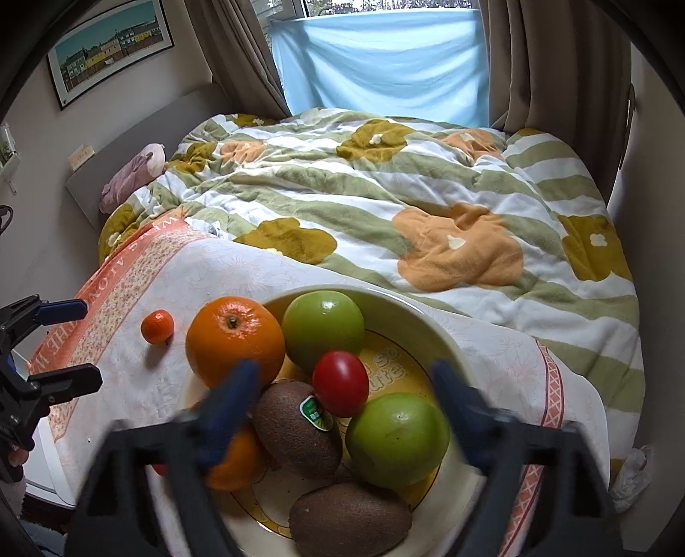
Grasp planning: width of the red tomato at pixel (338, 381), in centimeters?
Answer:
3 cm
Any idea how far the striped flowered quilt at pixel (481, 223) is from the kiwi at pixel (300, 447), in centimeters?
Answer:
53 cm
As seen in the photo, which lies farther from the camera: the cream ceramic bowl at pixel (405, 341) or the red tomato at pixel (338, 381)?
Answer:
The cream ceramic bowl
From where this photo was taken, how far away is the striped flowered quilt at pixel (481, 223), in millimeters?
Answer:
477 mm
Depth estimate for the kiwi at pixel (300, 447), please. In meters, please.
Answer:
0.11 m
